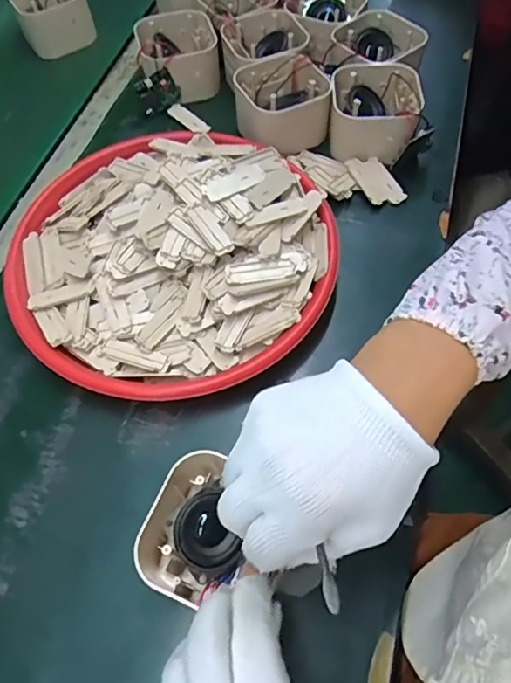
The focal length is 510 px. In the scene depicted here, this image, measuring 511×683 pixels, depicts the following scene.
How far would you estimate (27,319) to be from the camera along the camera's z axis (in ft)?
1.402

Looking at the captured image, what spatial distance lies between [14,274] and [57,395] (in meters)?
0.116

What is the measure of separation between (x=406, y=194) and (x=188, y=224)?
22.6cm

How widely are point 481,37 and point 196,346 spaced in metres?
0.667

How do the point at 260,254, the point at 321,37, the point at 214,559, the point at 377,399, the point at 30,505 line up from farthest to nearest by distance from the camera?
the point at 321,37, the point at 260,254, the point at 30,505, the point at 214,559, the point at 377,399

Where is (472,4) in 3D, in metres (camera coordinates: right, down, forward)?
(0.310, -0.481, 0.724)

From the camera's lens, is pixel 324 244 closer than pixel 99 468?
No

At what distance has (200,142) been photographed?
0.508m

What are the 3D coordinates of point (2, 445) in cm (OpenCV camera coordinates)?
(-20.3, 8.3, 40.5)

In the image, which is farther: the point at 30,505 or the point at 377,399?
the point at 30,505

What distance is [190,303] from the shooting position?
429 mm

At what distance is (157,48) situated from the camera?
557mm

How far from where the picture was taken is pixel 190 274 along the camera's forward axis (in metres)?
0.449

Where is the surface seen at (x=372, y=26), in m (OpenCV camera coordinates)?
(0.134, -0.360, 0.580)

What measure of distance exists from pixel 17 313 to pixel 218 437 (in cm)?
20.1

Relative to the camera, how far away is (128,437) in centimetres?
40.5

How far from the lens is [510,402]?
3.244ft

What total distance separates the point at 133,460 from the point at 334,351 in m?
0.195

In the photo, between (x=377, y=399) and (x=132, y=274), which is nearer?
(x=377, y=399)

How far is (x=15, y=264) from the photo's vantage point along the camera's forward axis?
45.5 cm

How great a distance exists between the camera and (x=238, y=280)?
0.431 meters

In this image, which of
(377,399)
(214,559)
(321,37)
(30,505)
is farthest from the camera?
(321,37)

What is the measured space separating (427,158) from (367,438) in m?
0.412
